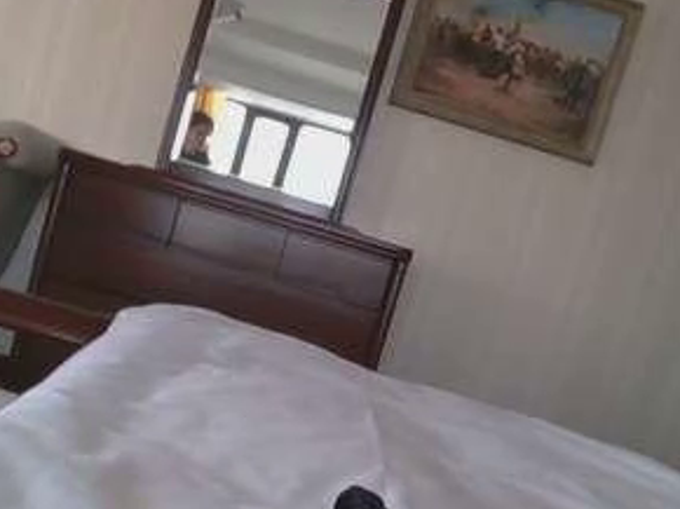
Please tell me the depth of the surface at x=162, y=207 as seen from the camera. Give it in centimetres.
296.5 centimetres

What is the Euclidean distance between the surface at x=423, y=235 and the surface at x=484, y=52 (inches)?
27.6 inches

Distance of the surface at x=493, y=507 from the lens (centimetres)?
75.2 centimetres

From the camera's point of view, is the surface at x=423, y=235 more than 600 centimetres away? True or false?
false

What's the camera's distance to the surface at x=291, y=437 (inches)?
30.2 inches

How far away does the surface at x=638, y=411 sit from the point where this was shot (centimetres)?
355.0 centimetres

